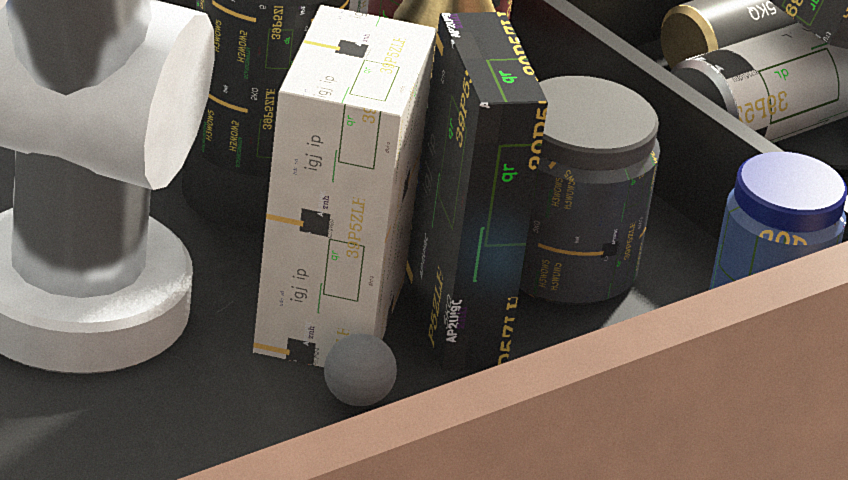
In the real scene, the box at pixel 475,189 and the ball at pixel 360,369 are separated by 0.12 m, point to point.
The distance from the spot at 380,366 to the jar at pixel 590,191 is 0.17 m.
The jar at pixel 590,191 is at a depth of 1.76 m.
From where the picture was taken, the ball at pixel 360,369 is about 1.69 m away.
The camera depth at the box at pixel 475,189 is 1.68 m.
The z-distance from the camera to the spot at 294,85 is 1.65 m.
Relative to the camera, the spot at 380,366 sits at a depth of 1.69 m.
Depth comparison of the spot at 799,461 and the spot at 251,164: the farther is the spot at 251,164.
